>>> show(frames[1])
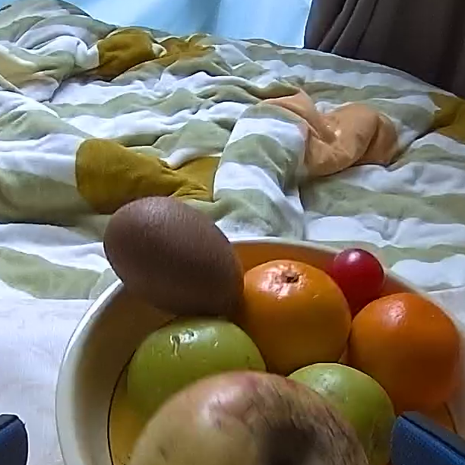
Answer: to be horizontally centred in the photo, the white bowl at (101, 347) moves right.
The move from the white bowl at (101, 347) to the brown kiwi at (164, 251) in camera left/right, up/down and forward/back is 0.028 m right, 0.040 m up and 0.011 m back.
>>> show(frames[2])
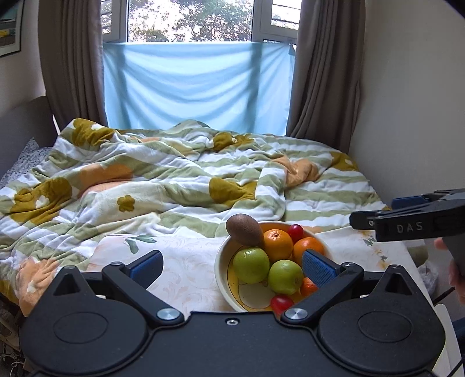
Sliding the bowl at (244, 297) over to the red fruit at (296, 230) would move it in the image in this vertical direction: up.
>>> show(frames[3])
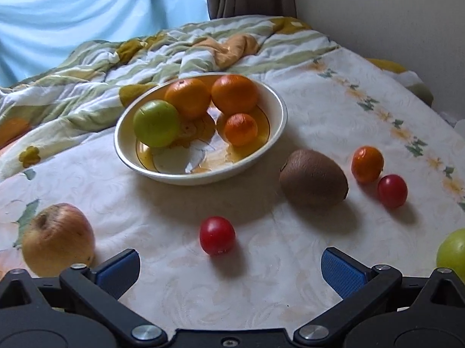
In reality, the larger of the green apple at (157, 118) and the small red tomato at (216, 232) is the green apple.
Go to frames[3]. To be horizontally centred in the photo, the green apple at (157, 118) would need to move right.
